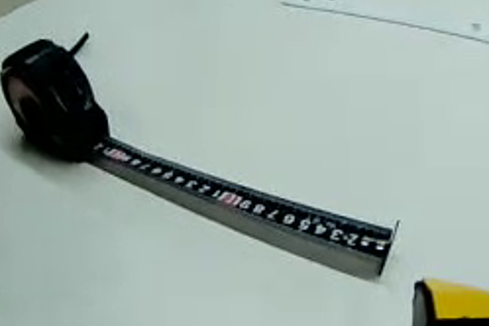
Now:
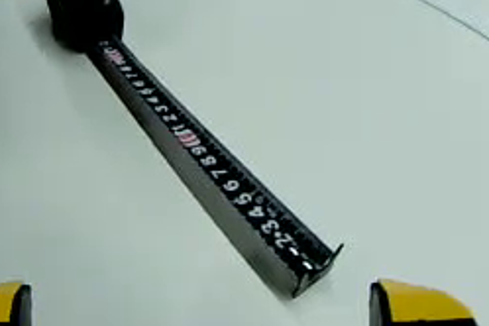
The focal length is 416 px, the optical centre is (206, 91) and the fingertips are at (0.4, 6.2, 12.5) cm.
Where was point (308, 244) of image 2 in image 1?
[371, 233]
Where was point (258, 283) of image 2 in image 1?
[349, 280]
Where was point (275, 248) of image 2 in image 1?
[351, 247]
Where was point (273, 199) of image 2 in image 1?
[327, 214]
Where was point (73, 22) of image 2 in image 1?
[64, 136]
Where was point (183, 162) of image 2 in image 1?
[241, 221]
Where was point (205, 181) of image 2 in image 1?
[268, 227]
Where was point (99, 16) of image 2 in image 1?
[86, 123]
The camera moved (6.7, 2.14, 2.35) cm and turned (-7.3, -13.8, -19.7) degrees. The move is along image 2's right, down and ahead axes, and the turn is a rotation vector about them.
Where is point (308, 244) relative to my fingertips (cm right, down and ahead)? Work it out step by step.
In image 1: (371, 233)
Lens distortion: large, but it has little effect on this depth
Corrected for the turn = (371, 233) rotated by (7.3, 13.8, 19.7) degrees = (432, 257)
Disparity in x = 432 − 308 = 124 px
Pixels from centre = 432 − 206 = 226 px
Depth = (focal length × move right − pixels from centre × move ahead) ÷ disparity = (416 × 6.7 − 226 × 2.35) ÷ 124 = (2787.2 − 531.1) ÷ 124 = 2256.1 ÷ 124 = 18.2 cm
Right of the camera ≈ 4.8 cm
Down from the camera ≈ 7.2 cm
From the fingertips = (right, down, depth) − fingertips = (4.8, 7.2, 18.2) − (0.4, 6.2, 12.5) = (4.4, 1.0, 5.7) cm
Would closing now pinch that exact spot? no
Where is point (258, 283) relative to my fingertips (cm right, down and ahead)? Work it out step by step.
In image 1: (349, 280)
Lens distortion: large, but it has little effect on this depth
Corrected for the turn = (349, 280) rotated by (7.3, 13.8, 19.7) degrees = (389, 290)
Disparity in x = 389 − 258 = 131 px
Pixels from centre = 389 − 206 = 183 px
Depth = (focal length × move right − pixels from centre × move ahead) ÷ disparity = (416 × 6.7 − 183 × 2.35) ÷ 131 = (2787.2 − 430.05) ÷ 131 = 2357.15 ÷ 131 = 18.0 cm
Right of the camera ≈ 2.4 cm
Down from the camera ≈ 9.1 cm
From the fingertips = (right, down, depth) − fingertips = (2.4, 9.1, 18.0) − (0.4, 6.2, 12.5) = (2.0, 2.9, 5.5) cm
Would closing now pinch that exact spot? no
